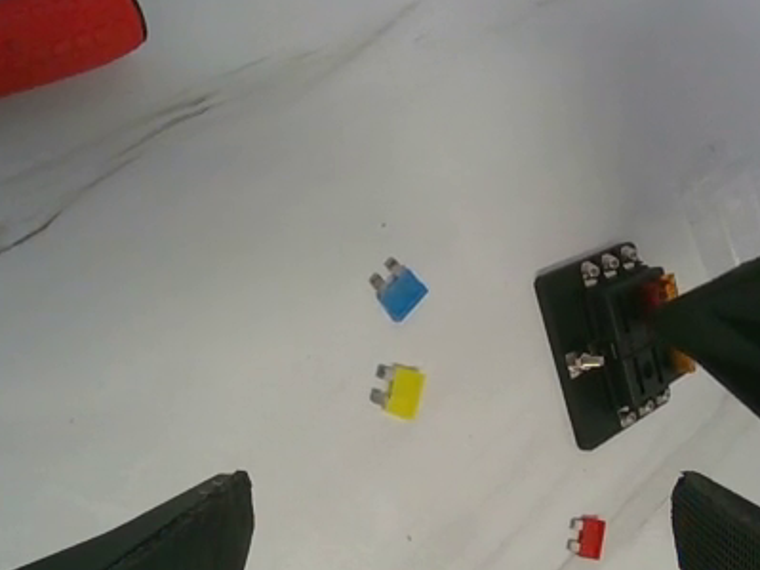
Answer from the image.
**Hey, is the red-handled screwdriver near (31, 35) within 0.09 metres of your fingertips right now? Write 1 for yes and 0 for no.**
0

